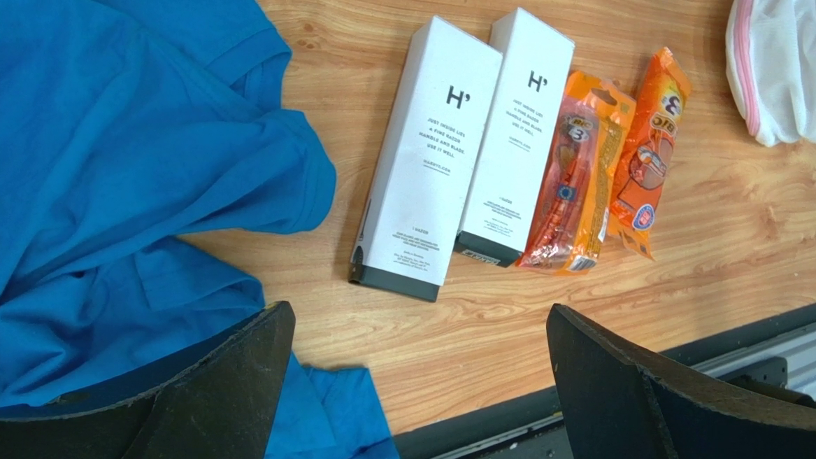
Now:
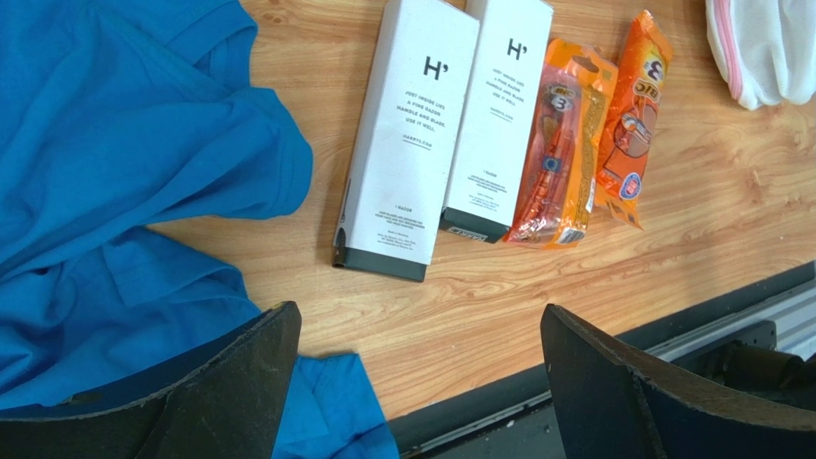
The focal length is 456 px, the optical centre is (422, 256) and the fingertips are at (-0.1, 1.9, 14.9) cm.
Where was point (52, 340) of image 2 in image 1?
[83, 340]
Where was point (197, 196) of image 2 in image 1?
[226, 210]
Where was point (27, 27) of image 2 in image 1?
[84, 49]
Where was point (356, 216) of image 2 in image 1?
[374, 236]
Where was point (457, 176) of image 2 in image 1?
[473, 201]
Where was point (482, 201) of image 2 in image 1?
[496, 227]
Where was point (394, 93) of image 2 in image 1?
[418, 120]
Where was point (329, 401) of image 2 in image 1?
[338, 413]
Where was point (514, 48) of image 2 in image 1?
[534, 80]
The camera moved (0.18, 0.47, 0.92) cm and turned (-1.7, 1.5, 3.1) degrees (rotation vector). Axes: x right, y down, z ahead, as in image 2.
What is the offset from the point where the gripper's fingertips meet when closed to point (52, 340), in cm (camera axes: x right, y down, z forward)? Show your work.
In image 1: (83, 340)
Lens distortion: small
Without the rotation = (83, 340) rotated by (1.7, -1.5, -3.1) degrees = (71, 346)
Parallax in x = 71 - 52 = 19 px
Pixels from centre = 71 - 422 = -351 px
Depth = (focal length × move right - pixels from centre × move ahead) / parallax = (456 × 0.18 - (-351) × 0.92) / 19 = (82.08 - (-322.92)) / 19 = 405 / 19 = 21.3 cm
Right of the camera ≈ -17.5 cm
Down from the camera ≈ 4.0 cm
From the fingertips = (right, down, depth) - fingertips = (-17.5, 4.0, 21.3) - (-0.1, 1.9, 14.9) = (-17.4, 2.1, 6.4) cm
Between the fingers? no
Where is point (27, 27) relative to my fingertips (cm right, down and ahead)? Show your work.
In image 1: (84, 49)
Lens distortion: small
Without the rotation = (84, 49) rotated by (1.7, -1.5, -3.1) degrees = (49, 48)
Parallax in x = 49 - 27 = 22 px
Pixels from centre = 49 - 422 = -373 px
Depth = (focal length × move right - pixels from centre × move ahead) / parallax = (456 × 0.18 - (-373) × 0.92) / 22 = (82.08 - (-343.16)) / 22 = 425.24 / 22 = 19.3 cm
Right of the camera ≈ -16.9 cm
Down from the camera ≈ -9.8 cm
From the fingertips = (right, down, depth) - fingertips = (-16.9, -9.8, 19.3) - (-0.1, 1.9, 14.9) = (-16.8, -11.7, 4.4) cm
Between the fingers? no
